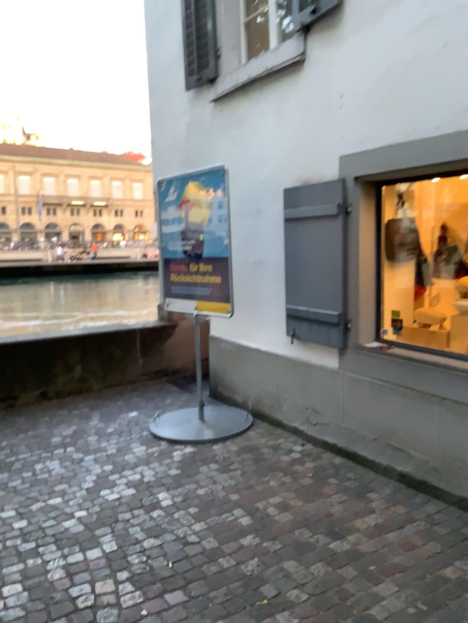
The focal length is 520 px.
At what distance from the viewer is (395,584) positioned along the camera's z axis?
2.38 metres

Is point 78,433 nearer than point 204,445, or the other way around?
point 204,445

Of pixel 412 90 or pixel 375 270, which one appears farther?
pixel 375 270

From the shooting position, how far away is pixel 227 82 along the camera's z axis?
4.84 m

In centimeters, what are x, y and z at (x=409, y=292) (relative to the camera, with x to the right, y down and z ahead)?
(138, -10, 407)

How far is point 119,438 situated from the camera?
178 inches

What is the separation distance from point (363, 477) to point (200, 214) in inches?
97.8

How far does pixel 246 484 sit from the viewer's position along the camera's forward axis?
3.47 m

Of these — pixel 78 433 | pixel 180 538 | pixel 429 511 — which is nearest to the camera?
pixel 180 538

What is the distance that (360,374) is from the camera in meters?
3.70

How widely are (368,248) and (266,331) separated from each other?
137 centimetres

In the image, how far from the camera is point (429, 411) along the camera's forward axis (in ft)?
10.6

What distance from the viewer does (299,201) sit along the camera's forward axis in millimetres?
4012

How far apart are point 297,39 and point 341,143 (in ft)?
3.20

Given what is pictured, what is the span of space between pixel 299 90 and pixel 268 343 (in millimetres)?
2123

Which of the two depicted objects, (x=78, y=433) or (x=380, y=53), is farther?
(x=78, y=433)

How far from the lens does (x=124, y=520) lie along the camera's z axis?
120 inches

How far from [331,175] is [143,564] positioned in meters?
2.78

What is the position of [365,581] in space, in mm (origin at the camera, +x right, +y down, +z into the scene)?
(610, 1275, 2395)

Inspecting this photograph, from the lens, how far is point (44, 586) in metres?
2.44

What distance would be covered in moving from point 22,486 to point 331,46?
379cm

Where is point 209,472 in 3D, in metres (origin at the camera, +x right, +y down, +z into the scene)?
(-0.17, 1.19, 3.70)

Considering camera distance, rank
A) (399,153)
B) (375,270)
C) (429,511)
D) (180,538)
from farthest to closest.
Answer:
(375,270) > (399,153) > (429,511) > (180,538)
